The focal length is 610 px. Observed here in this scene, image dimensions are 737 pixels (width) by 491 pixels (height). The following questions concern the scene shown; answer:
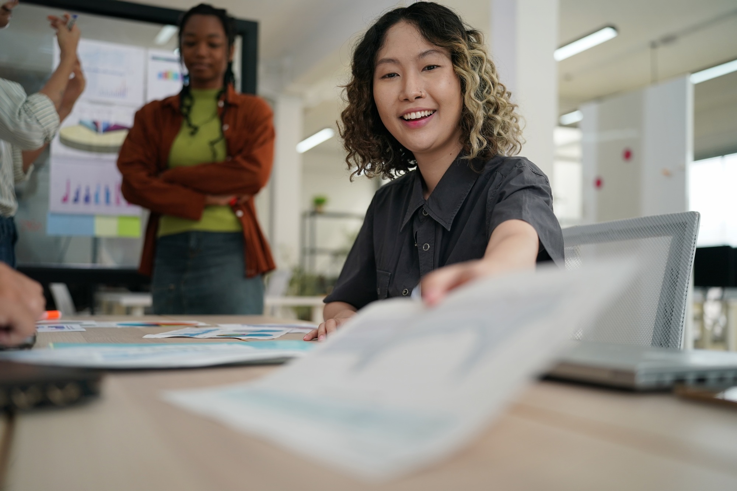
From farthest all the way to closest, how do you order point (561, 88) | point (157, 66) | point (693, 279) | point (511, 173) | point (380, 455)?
point (561, 88) → point (693, 279) → point (157, 66) → point (511, 173) → point (380, 455)

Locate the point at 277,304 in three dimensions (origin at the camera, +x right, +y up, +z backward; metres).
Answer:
(-0.70, -0.46, -4.68)

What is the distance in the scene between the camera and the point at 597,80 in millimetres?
7562

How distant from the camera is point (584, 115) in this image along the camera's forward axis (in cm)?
553

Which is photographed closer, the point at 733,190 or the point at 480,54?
the point at 480,54

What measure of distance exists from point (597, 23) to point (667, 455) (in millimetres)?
6308

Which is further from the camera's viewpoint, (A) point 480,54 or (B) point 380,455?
(A) point 480,54

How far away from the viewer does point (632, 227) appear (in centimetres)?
113

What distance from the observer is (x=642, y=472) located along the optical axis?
298 millimetres

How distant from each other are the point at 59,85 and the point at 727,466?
2.41m

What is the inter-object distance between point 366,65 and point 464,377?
1197 millimetres

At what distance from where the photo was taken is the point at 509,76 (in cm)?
323

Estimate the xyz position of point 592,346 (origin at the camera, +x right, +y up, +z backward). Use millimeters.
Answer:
(239, -108, -652)

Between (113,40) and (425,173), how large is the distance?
2.03 meters

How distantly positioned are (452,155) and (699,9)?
219 inches

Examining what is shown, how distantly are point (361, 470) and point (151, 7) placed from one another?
287 cm

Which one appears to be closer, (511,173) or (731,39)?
(511,173)

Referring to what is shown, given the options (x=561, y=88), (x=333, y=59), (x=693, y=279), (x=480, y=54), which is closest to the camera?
(x=480, y=54)

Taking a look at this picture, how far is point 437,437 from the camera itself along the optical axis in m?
0.28

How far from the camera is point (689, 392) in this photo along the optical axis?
1.52 ft

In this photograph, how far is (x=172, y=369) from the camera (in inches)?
22.5

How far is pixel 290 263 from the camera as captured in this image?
283 inches

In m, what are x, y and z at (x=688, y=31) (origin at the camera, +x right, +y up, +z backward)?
(3.20, 2.14, -6.10)
